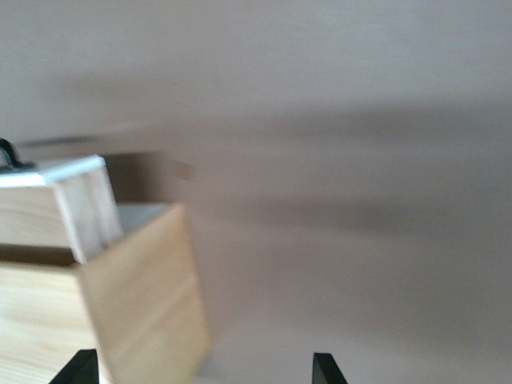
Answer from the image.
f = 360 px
* **fingertip-to-handle lateral offset (inches; use signs: + is left):** +8
* **wrist image vertical delta from the gripper's centerline to the handle (inches; positive means up):** +4
